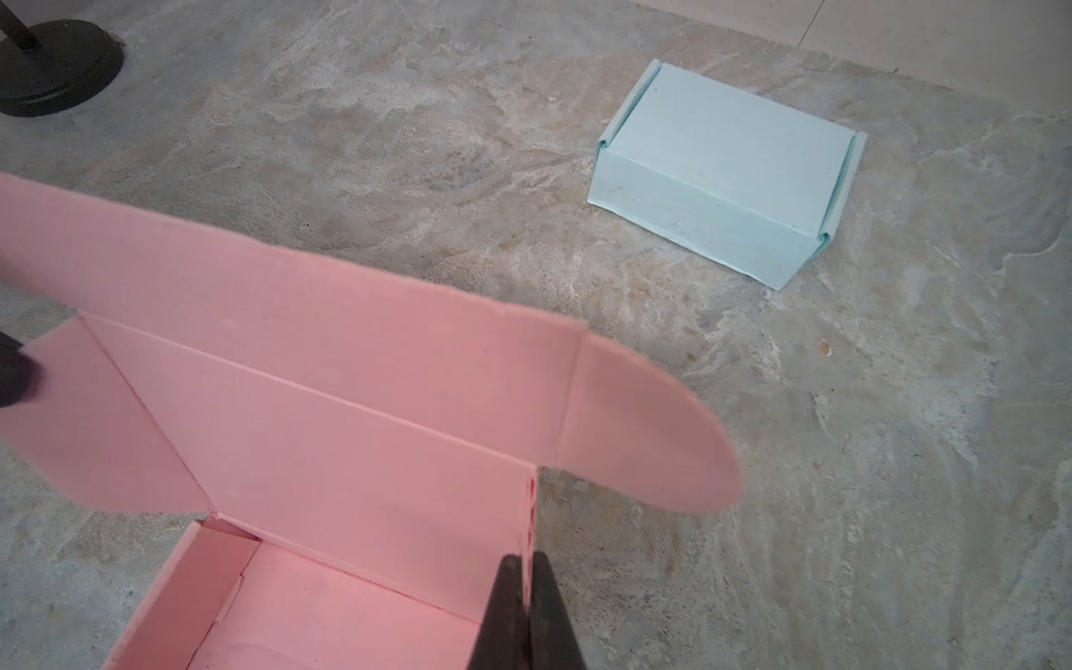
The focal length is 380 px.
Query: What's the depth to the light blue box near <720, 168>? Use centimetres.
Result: 24.9 centimetres
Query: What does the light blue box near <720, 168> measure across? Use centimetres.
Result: 15.6 centimetres
